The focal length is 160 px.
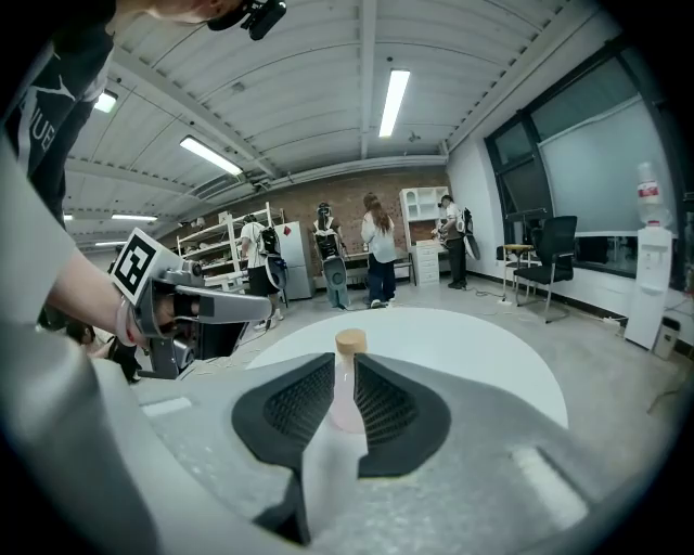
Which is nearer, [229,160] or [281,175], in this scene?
[229,160]

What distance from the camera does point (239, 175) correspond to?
102.73 inches

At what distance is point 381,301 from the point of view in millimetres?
2223

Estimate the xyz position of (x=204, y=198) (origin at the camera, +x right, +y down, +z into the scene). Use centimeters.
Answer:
(-313.3, -165.3, 282.8)

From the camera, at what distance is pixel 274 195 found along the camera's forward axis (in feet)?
11.185

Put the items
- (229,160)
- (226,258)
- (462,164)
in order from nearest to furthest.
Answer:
(229,160), (462,164), (226,258)

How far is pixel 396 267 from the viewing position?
3094 millimetres

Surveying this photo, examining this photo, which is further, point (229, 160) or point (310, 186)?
point (310, 186)

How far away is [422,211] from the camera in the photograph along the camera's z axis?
298.1 centimetres

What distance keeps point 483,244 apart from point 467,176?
1.331m

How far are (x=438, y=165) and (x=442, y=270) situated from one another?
7.805ft

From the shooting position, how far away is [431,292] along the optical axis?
240.4 cm

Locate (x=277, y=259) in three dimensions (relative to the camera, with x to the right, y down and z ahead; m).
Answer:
(-0.836, -0.162, 1.950)

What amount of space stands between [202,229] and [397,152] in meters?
4.863

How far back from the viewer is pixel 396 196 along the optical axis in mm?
3192

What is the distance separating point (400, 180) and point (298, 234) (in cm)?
240.7

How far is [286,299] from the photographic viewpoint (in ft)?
9.203

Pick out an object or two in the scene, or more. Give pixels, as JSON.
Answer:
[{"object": "container", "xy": [348, 343]}]
